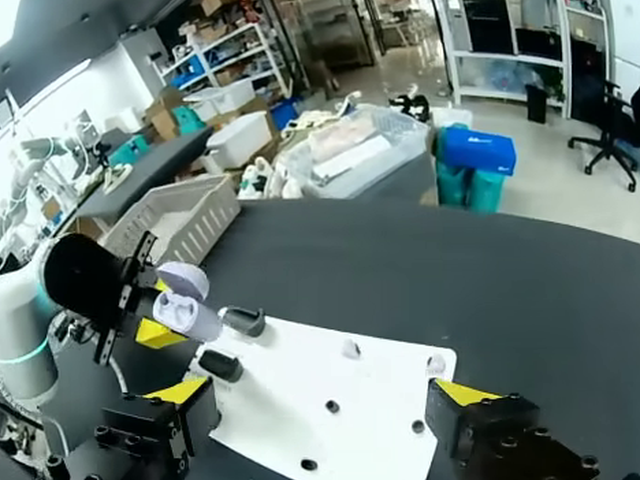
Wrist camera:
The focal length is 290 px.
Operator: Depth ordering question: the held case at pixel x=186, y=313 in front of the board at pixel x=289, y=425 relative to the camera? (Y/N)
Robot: Y
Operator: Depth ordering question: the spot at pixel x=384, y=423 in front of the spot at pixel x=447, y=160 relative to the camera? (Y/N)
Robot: Y
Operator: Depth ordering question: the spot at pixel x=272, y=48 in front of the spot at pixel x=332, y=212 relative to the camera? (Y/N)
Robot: N
